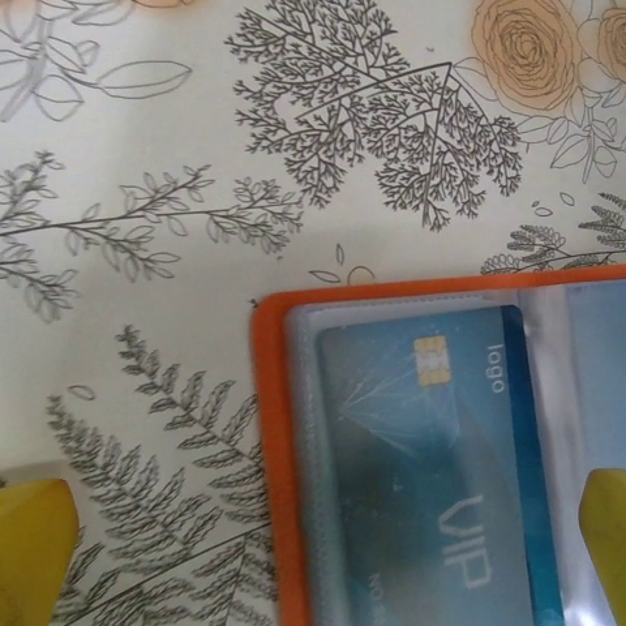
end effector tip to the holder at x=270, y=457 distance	1.0 in
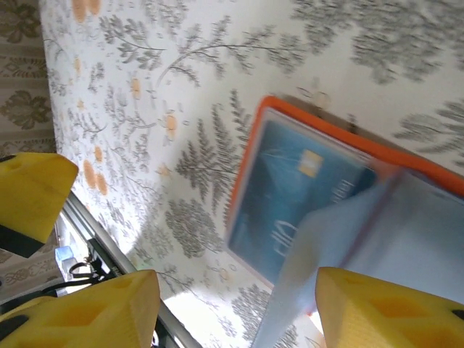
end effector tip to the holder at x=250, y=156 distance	2.7 in
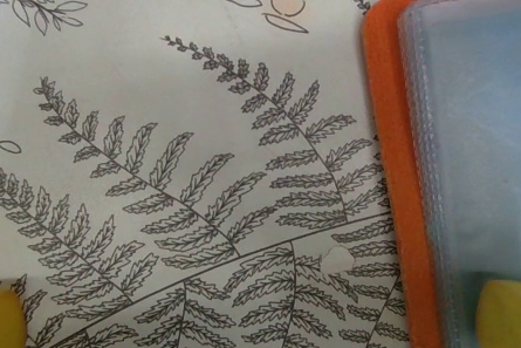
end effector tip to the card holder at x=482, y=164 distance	2.2 in
